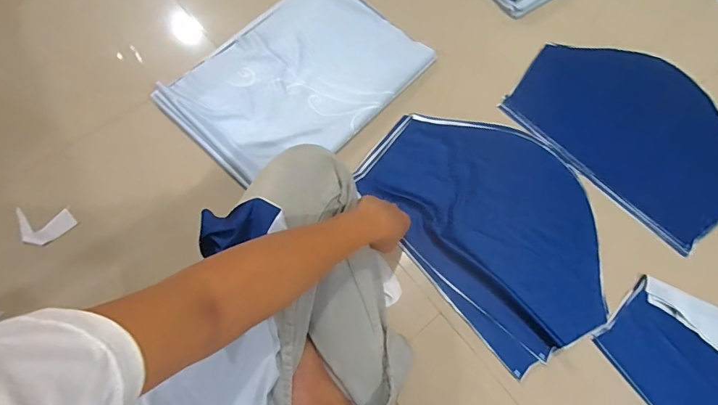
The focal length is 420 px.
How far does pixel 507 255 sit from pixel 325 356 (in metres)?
0.322

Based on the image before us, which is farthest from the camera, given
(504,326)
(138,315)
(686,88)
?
(686,88)

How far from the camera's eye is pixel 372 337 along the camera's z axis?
1.745 ft

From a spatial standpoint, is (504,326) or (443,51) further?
(443,51)

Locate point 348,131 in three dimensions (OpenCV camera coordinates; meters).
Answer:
(-0.016, -0.120, 0.712)

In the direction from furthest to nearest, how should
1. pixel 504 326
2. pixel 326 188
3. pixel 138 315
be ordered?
pixel 504 326 > pixel 326 188 > pixel 138 315

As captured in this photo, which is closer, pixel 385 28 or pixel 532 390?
pixel 532 390

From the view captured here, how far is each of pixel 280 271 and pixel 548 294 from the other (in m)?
0.438

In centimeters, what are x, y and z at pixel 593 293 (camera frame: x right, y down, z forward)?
(35.6, 13.8, 61.8)

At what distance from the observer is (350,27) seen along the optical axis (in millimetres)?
805

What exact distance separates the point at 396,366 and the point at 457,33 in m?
0.627

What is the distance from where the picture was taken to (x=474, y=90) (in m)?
0.761

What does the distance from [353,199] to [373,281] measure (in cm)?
12.1

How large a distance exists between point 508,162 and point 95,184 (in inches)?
31.36

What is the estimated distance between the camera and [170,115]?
0.739m

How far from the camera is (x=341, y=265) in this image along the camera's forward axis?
1.710 feet

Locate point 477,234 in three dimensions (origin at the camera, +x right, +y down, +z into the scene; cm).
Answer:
(19.0, 5.0, 65.9)

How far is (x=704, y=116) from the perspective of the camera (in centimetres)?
70.2

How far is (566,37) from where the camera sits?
0.791m

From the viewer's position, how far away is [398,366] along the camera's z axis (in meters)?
0.538

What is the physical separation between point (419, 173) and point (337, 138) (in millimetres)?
150

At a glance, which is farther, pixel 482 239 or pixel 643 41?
pixel 643 41

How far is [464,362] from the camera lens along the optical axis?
0.592 metres
